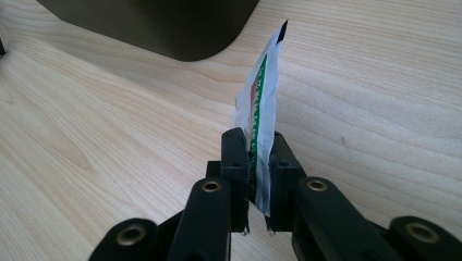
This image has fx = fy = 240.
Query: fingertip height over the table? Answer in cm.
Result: 3.9 cm
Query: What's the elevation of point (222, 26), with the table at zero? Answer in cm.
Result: 2.1 cm
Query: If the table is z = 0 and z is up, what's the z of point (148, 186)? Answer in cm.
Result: 0.0 cm
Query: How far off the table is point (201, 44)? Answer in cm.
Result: 1.7 cm
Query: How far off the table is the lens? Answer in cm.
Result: 14.5 cm
